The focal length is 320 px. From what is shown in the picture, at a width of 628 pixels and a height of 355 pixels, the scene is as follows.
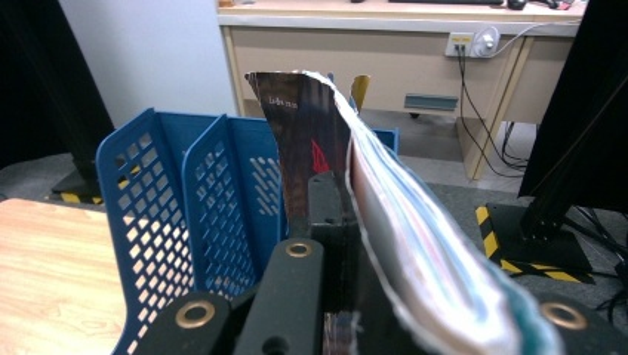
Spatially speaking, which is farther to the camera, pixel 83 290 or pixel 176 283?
pixel 83 290

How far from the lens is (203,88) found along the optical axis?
1.566 meters

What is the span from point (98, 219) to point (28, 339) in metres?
0.217

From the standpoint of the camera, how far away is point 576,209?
4.473 ft

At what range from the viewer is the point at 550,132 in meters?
1.063

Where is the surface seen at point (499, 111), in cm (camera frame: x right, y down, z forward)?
(77.2, -27.2, 132.4)

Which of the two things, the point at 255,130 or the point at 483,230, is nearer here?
the point at 255,130

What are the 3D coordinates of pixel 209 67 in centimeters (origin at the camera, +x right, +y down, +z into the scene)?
(-47.9, -50.9, 148.3)

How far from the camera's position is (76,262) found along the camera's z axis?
0.515 m

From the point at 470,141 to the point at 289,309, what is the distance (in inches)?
66.90

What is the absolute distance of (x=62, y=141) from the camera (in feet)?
5.037

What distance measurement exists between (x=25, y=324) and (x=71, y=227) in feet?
0.603

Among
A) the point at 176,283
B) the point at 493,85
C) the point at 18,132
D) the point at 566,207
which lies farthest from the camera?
the point at 18,132

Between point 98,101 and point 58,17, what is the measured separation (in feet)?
1.165

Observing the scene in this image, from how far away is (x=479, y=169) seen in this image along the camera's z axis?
5.006 feet

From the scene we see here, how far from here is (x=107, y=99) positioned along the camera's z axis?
5.750 ft

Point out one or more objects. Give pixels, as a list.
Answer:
- magazine (304, 139)

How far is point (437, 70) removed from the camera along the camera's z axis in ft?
4.174
